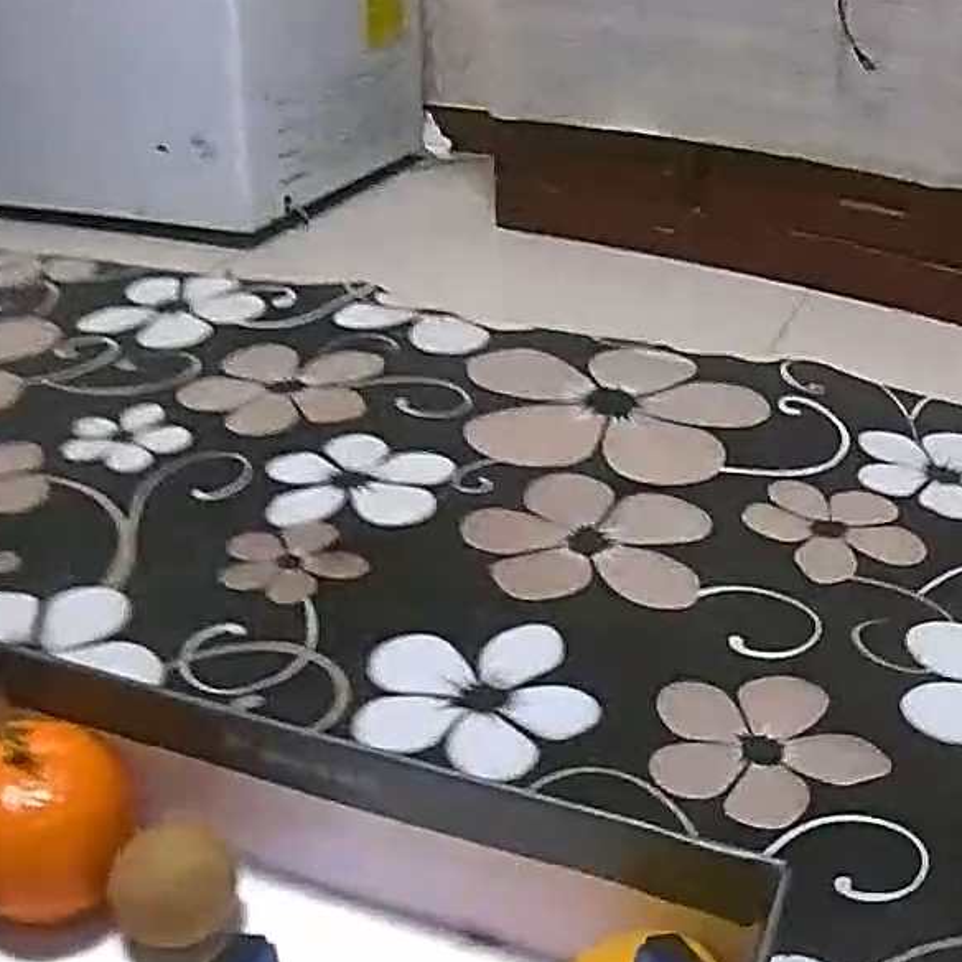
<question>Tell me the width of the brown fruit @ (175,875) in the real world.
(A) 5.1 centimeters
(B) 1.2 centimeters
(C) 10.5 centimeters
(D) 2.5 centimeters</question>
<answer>D</answer>
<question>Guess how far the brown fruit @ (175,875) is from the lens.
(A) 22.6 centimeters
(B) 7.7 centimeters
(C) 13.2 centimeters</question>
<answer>A</answer>
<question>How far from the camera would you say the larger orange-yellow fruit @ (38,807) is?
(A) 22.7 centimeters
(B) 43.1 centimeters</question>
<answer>A</answer>
